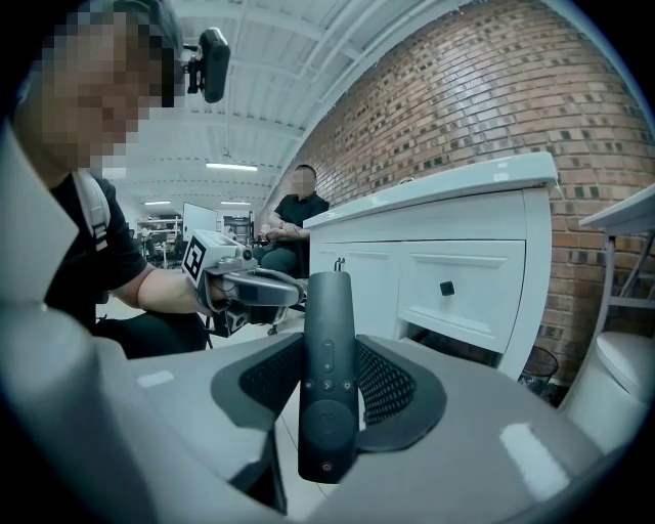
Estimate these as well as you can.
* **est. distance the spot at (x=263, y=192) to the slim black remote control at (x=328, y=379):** 19 ft
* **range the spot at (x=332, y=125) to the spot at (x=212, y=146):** 10 ft
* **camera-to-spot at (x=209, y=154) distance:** 9 ft
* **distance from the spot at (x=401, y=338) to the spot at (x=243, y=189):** 19 ft
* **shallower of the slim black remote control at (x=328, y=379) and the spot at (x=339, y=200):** the slim black remote control at (x=328, y=379)
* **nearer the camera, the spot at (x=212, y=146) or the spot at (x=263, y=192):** the spot at (x=212, y=146)
